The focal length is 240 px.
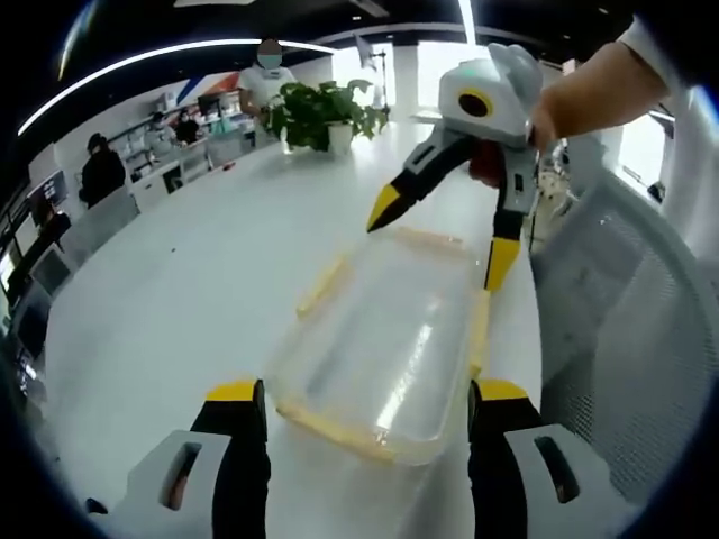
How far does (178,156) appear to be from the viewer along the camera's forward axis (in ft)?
5.999

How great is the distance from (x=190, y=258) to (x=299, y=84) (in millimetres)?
678

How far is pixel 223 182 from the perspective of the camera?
670 millimetres

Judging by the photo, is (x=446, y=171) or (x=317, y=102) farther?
(x=317, y=102)

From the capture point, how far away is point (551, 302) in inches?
9.10

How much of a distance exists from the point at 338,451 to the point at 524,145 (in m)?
0.276

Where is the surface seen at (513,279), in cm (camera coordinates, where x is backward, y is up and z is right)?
(-26.3, -1.1, 18.9)

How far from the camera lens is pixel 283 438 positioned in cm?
14.1

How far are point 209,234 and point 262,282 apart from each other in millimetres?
223

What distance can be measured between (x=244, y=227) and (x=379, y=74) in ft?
7.208

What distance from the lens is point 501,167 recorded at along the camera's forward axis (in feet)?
0.532

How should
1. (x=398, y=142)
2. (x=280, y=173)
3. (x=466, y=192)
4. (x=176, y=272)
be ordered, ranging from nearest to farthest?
(x=176, y=272)
(x=466, y=192)
(x=280, y=173)
(x=398, y=142)

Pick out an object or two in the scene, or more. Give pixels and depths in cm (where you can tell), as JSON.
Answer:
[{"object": "potted plant", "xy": [320, 113], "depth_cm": 57.9}, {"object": "white table", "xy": [190, 293], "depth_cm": 26.5}, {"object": "grey mesh chair", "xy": [629, 337]}, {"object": "clear plastic container", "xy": [382, 337]}]

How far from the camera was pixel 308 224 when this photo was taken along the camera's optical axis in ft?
1.259

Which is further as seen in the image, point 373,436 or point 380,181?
point 380,181

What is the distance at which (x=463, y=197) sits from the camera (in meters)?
0.451

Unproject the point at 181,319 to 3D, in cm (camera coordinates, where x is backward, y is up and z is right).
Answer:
(-23.0, -6.2, -23.2)

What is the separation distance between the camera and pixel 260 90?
1049mm
